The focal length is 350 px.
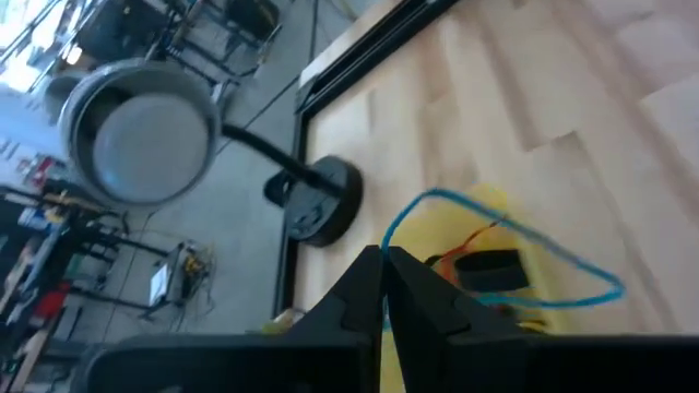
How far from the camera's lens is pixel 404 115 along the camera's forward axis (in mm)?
454

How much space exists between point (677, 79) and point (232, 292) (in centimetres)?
248.5

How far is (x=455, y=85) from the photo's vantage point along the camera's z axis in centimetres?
40.7

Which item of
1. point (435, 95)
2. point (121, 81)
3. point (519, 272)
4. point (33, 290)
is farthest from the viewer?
point (33, 290)

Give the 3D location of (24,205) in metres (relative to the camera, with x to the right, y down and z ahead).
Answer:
(-2.341, 0.042, 2.497)

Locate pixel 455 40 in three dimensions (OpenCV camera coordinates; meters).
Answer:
(0.129, -0.199, 0.440)

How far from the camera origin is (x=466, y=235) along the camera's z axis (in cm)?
29.7

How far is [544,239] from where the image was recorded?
267 millimetres

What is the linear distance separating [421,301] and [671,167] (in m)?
0.255

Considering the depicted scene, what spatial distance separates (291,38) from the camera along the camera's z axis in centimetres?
372.4

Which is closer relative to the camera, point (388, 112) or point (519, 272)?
point (519, 272)

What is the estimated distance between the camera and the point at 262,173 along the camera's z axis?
111.40 inches

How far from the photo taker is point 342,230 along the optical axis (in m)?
0.441

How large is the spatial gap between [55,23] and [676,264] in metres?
4.630

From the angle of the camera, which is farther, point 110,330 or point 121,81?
point 110,330

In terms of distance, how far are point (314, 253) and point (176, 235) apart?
144.77 inches

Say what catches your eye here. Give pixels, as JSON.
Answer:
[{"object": "thin blue rubber band", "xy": [544, 242]}]

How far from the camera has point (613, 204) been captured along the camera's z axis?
0.802 ft
